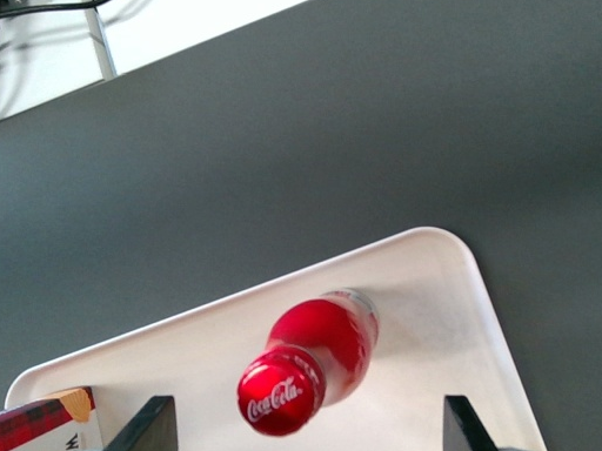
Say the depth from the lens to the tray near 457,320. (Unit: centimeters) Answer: The tray near 457,320 sits about 30.8 centimeters away.
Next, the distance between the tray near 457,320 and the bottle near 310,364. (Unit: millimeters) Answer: About 186 millimeters.
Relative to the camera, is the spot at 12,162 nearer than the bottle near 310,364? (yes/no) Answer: No
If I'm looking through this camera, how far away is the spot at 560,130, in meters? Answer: 0.308 meters, roughly.
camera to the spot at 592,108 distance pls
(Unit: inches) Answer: 12.0 inches or so.
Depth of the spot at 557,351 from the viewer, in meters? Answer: Roughly 0.295 meters from the viewpoint.
